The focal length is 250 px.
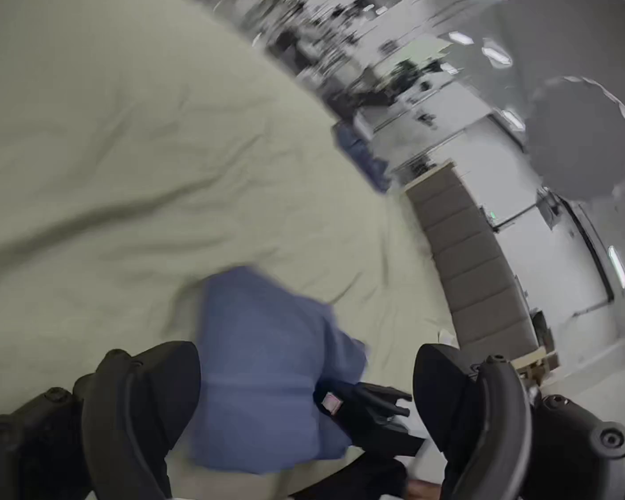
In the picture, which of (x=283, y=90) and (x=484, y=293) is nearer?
(x=283, y=90)

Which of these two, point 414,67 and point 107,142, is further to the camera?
point 414,67

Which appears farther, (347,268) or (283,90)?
(283,90)

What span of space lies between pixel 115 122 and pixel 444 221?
55.16 inches

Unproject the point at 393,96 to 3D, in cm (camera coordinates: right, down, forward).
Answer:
(90.9, -168.4, 234.5)

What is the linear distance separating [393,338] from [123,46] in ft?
2.32

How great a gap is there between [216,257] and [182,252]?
37 mm

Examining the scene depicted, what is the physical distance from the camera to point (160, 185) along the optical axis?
215 mm

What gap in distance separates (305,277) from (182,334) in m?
0.18

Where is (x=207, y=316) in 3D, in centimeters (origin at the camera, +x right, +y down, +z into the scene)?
(-8.5, 5.6, 19.1)

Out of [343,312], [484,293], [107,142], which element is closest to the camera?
[107,142]

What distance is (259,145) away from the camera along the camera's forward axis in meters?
0.40

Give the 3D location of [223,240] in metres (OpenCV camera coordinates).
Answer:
(-0.093, -0.009, 0.253)

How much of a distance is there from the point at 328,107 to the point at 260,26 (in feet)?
8.15

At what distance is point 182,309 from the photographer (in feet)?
0.61

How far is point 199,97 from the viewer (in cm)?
33.0

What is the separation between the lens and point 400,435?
182mm

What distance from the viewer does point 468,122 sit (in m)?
2.34

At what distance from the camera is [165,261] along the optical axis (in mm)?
190

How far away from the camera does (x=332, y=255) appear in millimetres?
413

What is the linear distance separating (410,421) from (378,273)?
1.172ft

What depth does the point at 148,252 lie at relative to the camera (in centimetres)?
18.0

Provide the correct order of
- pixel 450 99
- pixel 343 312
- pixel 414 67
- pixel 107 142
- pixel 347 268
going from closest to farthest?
pixel 107 142, pixel 343 312, pixel 347 268, pixel 414 67, pixel 450 99
